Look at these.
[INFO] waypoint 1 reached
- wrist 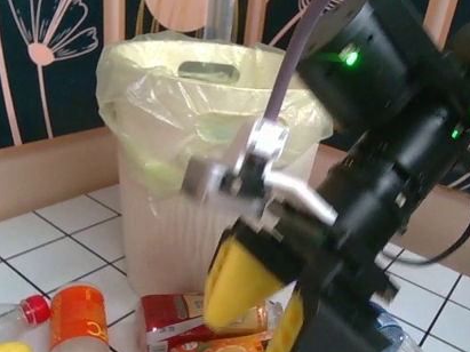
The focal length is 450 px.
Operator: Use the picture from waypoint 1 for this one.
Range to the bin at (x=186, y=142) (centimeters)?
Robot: approximately 43.8 centimeters
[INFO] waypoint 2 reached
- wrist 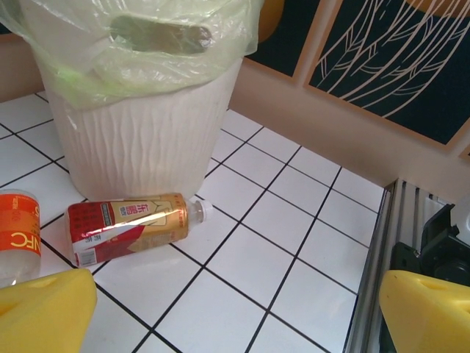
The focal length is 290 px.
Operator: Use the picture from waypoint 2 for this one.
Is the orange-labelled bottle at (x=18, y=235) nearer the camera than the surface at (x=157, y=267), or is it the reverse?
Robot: the orange-labelled bottle at (x=18, y=235)
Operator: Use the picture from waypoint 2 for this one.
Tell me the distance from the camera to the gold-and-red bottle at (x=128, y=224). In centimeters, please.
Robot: approximately 33.9 centimeters
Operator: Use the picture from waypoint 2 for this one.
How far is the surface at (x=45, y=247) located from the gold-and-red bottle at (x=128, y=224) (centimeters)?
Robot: approximately 11.9 centimeters
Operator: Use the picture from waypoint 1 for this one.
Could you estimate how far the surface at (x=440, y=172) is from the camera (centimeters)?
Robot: approximately 27.4 centimeters
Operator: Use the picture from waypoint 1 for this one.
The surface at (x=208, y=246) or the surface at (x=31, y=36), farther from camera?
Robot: the surface at (x=31, y=36)
